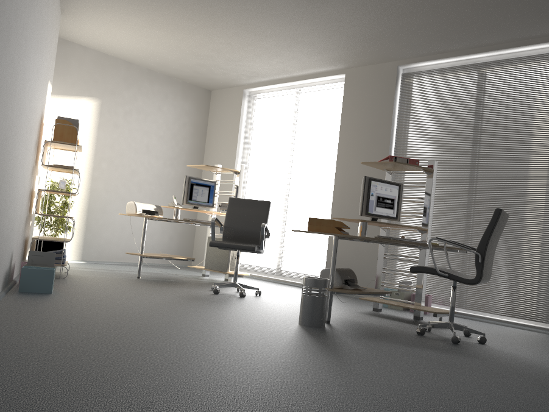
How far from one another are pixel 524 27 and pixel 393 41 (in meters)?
1.38

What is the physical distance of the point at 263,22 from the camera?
236 inches

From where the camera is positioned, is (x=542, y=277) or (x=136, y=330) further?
(x=542, y=277)

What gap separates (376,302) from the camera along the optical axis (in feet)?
17.2

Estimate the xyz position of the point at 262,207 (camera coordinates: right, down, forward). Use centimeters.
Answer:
(-13, 2, 608)

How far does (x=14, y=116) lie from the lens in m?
3.64

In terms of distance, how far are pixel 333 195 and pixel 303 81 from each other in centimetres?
184

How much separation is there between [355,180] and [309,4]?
239 cm

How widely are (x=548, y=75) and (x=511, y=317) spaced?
252 centimetres

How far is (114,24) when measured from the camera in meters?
6.56

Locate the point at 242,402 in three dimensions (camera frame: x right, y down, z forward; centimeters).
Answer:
(-12, 77, 211)

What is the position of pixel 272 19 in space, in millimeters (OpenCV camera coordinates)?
(-26, -2023, 5872)

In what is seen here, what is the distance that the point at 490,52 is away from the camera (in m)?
5.95

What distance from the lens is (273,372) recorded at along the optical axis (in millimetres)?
2636

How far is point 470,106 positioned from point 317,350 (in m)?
3.97

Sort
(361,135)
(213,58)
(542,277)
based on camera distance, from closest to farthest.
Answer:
(542,277) → (361,135) → (213,58)

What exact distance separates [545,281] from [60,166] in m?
5.12

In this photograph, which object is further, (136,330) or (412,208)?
(412,208)

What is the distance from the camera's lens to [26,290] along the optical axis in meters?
4.37

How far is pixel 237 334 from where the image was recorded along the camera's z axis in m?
3.52

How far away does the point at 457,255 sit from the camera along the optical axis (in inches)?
235

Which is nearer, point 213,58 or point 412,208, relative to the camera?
point 412,208

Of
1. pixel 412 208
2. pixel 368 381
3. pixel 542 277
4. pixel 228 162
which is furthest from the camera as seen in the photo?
pixel 228 162
